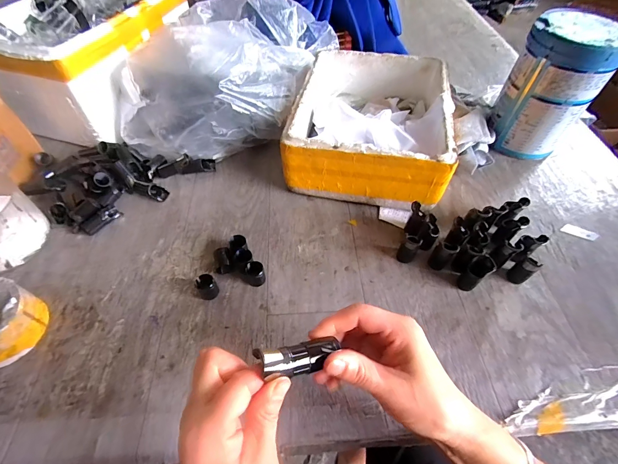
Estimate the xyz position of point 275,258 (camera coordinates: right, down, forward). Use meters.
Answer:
(-0.046, 0.037, 0.428)

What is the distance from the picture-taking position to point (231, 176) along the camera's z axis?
523 millimetres

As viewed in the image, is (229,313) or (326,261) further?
(326,261)

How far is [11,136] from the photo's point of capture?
1.556 ft

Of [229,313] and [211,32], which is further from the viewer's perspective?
[211,32]

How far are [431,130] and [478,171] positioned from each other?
0.467 ft

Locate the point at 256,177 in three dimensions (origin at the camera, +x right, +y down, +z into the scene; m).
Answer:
(-0.088, -0.090, 0.522)

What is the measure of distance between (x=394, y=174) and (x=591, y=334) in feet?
0.981

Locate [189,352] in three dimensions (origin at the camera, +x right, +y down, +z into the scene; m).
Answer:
(-0.135, 0.136, 0.354)

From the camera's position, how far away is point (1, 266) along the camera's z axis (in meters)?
0.398

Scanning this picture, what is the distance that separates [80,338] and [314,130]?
1.411 ft

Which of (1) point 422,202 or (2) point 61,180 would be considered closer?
(1) point 422,202

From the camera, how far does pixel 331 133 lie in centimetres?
49.2

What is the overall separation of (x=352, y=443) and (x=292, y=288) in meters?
0.177

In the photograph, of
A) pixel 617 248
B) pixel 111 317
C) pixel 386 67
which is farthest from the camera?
pixel 386 67

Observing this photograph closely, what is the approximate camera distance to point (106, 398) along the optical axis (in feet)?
1.067

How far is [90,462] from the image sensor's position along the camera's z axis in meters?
0.294

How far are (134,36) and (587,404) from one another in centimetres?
79.6

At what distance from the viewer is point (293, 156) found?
0.433 m

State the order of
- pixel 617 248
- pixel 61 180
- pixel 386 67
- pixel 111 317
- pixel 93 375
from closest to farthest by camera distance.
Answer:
pixel 93 375
pixel 111 317
pixel 617 248
pixel 61 180
pixel 386 67

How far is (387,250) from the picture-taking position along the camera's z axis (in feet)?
1.438

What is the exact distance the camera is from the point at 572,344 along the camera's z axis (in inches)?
14.25

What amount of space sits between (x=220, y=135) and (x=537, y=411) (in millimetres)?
536
